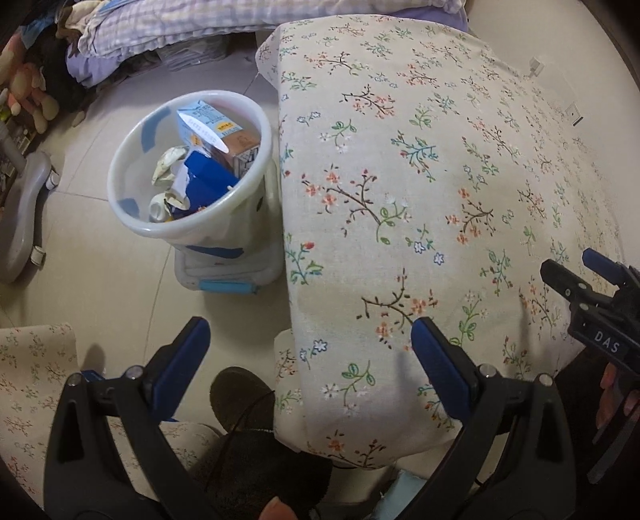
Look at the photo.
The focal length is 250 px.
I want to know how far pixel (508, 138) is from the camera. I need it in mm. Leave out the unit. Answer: 210
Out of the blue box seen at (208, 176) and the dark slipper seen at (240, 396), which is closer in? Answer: blue box
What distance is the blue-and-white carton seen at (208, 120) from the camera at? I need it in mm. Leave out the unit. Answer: 210
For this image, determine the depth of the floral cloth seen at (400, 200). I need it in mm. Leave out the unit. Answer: 174
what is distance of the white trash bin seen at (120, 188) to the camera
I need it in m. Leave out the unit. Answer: 0.197
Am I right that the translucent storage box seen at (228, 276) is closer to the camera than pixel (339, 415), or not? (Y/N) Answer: N
